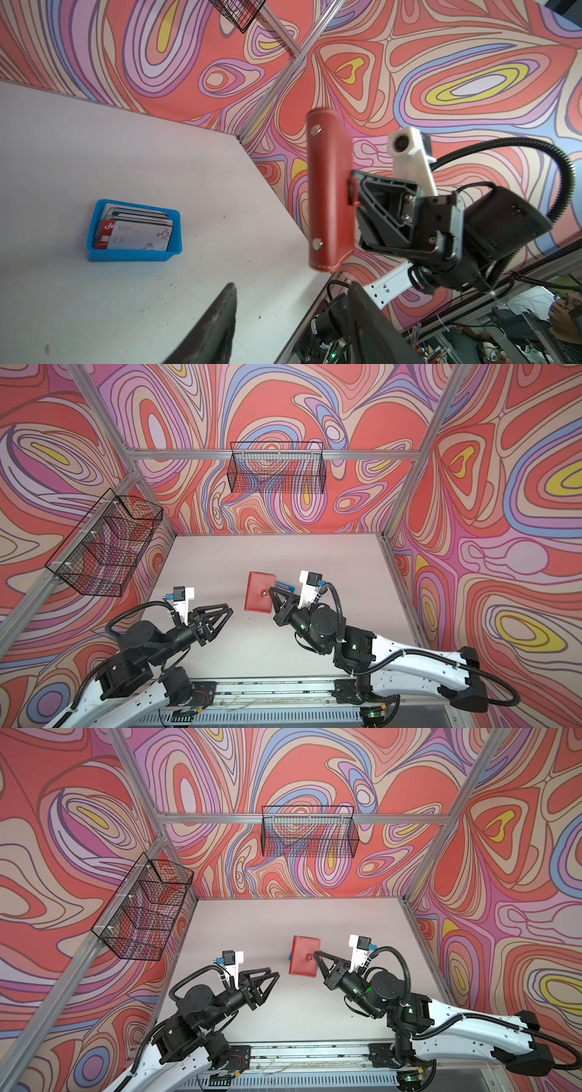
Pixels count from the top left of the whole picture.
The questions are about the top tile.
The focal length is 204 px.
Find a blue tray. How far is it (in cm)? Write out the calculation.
Location: (132, 255)
Opposite edges: (134, 203), (134, 261)
Apparent span = 261 - 203 = 58 px
Actual span ~ 9.5 cm
Depth = focal length * actual span / apparent span = 204 * 9.5 / 58 = 33.4 cm
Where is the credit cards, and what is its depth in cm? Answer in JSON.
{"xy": [135, 234], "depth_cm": 34.2}
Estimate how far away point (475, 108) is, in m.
0.606
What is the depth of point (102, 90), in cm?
54.3
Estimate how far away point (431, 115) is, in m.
0.659
